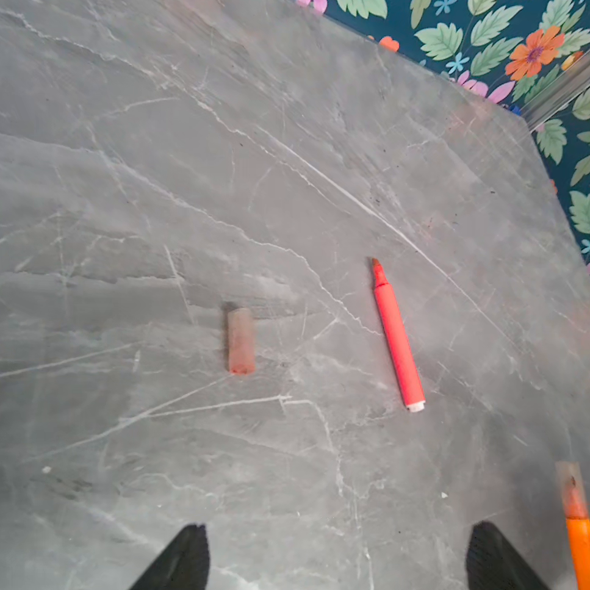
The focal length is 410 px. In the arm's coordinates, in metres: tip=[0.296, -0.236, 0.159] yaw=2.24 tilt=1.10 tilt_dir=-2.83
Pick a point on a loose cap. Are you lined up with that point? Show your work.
Loose cap: pixel (240, 341)
Where the gripper would land if lowered straight down: (167, 562)
Offset right in the picture ≈ 0.016 m
Offset up in the picture ≈ 0.109 m
Picture right, in the arm's axes = (cos(yaw), sin(yaw)) = (cos(2.24), sin(2.24)) = (-0.620, 0.784)
Picture up, in the arm's axes = (-sin(yaw), cos(yaw)) = (-0.784, -0.620)
Move = offset right × picture right + offset up × picture up = 0.016 × (-0.620, 0.784) + 0.109 × (-0.784, -0.620) = (-0.095, -0.055) m
Target = tip + move = (0.296, -0.236) + (-0.095, -0.055) = (0.201, -0.291) m
Length of the move = √((-0.095)² + (-0.055)²) = 0.110 m
Lined up (within 0.02 m)? 0.110 ≥ 0.02, so no
